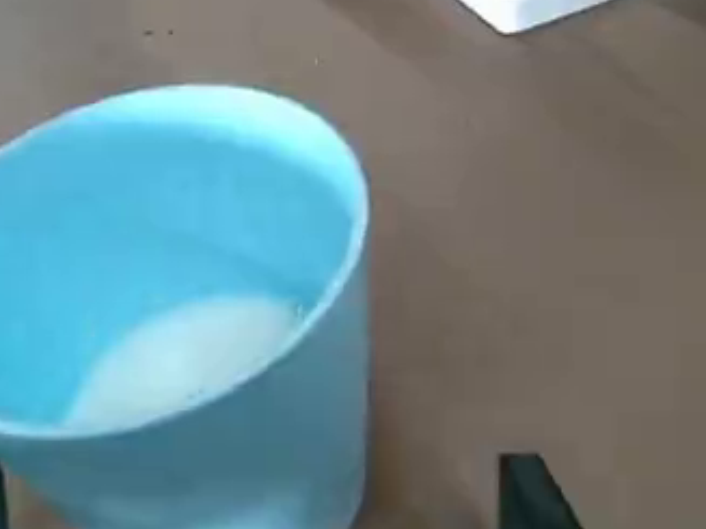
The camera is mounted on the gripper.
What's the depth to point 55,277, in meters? 0.167 m.
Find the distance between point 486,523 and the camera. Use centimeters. Approximately 18.1 cm.
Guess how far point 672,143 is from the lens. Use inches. Roughly 10.0 in.
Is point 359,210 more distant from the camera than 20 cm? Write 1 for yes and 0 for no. 0
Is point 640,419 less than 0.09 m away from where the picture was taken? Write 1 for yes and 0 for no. 0
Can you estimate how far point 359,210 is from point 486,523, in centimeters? Close to 8.2 cm.
